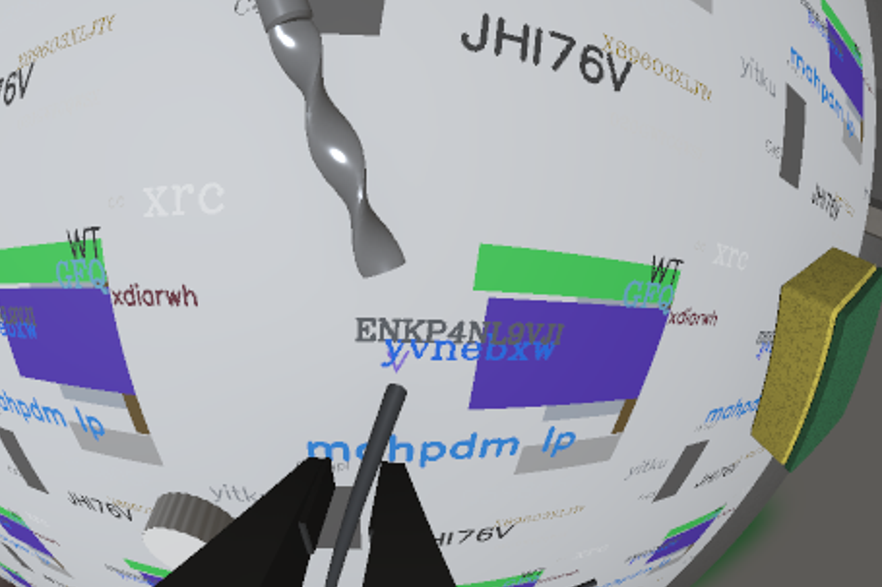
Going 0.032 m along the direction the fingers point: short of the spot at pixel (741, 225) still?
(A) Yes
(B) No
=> B
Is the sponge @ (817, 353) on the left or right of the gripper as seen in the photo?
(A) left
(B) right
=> B
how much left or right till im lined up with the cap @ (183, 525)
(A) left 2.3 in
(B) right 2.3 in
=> A
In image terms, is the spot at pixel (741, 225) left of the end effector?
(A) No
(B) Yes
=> A
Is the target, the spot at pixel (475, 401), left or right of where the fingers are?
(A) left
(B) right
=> B
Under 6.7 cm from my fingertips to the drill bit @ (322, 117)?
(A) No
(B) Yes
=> A
